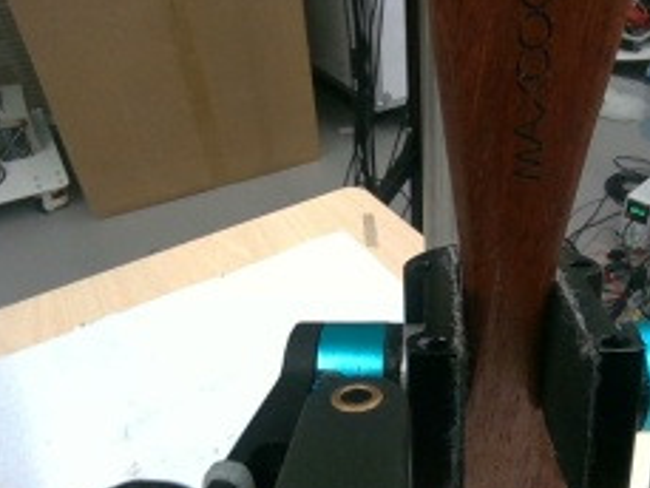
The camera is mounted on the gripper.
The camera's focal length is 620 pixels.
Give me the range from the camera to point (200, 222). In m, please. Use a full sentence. The depth of point (200, 222) is 1.90 meters.
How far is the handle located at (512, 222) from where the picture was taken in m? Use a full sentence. Seen from the camera, the handle located at (512, 222) lies at a depth of 0.08 meters.
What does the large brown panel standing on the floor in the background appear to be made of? It appears to be made of cardboard.
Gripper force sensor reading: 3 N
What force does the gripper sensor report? The gripper force sensor reports 3 N.
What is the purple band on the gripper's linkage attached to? The band is teal, not purple.
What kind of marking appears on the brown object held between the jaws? Dark engraved-looking lettering.
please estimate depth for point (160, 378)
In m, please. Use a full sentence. Looking through the camera, point (160, 378) is about 0.51 meters away.
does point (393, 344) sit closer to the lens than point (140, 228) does Yes
